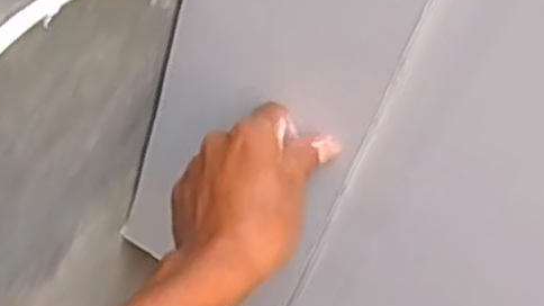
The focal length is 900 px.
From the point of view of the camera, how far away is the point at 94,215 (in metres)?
0.647

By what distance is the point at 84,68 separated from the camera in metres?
0.480

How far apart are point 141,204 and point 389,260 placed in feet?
0.782

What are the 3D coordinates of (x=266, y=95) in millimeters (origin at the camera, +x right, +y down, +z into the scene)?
(-4, -36, 566)

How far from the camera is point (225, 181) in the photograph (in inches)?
20.07

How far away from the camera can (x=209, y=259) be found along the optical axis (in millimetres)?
477

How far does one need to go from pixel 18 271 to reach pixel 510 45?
0.323m

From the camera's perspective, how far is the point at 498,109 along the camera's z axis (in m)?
0.493

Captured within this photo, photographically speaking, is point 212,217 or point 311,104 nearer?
point 212,217

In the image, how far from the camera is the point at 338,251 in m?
0.612

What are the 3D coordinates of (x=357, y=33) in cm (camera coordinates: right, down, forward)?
(4.8, -6.7, 51.3)

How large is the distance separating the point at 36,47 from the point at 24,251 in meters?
0.184

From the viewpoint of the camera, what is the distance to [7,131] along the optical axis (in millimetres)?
438

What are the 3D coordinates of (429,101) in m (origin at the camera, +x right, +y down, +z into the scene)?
(0.082, -0.028, 0.492)

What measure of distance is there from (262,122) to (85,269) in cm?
23.5

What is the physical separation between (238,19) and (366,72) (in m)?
0.082

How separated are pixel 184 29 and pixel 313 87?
0.295ft

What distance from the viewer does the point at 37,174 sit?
50.4 cm

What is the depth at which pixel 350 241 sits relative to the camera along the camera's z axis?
599 mm
